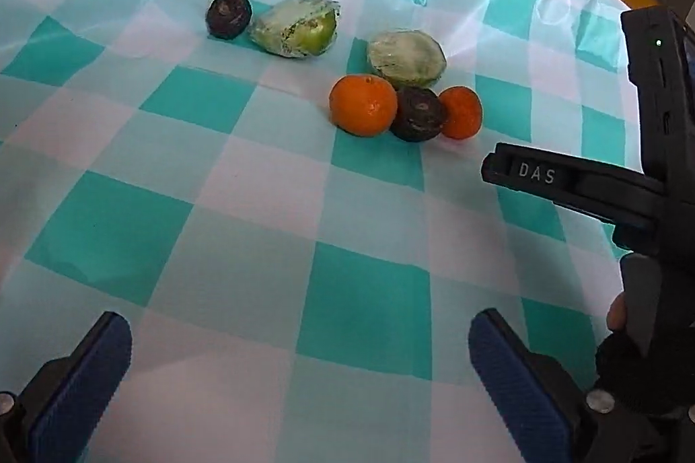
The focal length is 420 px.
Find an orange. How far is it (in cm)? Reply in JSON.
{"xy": [361, 101], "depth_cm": 23.6}
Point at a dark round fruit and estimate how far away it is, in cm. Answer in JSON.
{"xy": [230, 10], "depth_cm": 29.6}
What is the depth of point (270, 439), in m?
0.120
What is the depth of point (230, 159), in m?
0.211
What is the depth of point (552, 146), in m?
0.317
